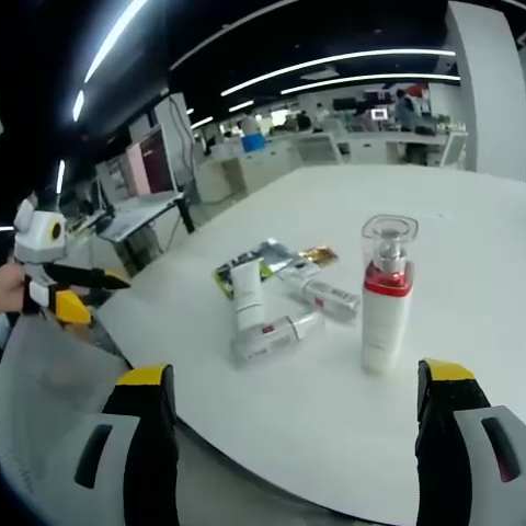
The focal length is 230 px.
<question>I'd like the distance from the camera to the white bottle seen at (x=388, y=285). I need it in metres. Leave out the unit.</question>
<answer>0.160</answer>
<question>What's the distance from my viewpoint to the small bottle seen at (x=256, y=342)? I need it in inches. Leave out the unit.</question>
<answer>10.5</answer>
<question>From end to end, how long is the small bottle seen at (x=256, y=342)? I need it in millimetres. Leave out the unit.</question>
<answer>123</answer>
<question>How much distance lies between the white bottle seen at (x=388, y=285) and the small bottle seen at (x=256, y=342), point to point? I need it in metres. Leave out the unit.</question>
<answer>0.175</answer>
